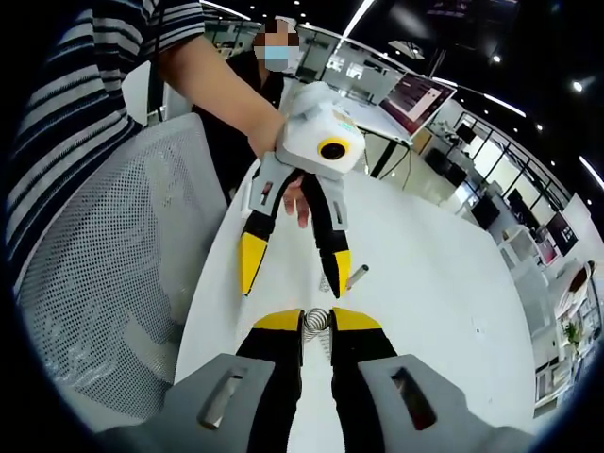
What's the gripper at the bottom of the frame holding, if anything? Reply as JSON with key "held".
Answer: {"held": "metal coil spring"}
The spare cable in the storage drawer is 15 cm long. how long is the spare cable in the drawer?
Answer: 15 cm
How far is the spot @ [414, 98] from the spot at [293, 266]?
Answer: 0.69 metres
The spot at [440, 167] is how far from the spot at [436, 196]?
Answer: 1.48 metres
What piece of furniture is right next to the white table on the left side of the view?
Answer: a grey mesh-backed chair
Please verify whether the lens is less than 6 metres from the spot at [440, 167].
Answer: Yes
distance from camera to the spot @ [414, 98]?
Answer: 0.54 metres
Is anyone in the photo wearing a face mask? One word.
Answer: Yes
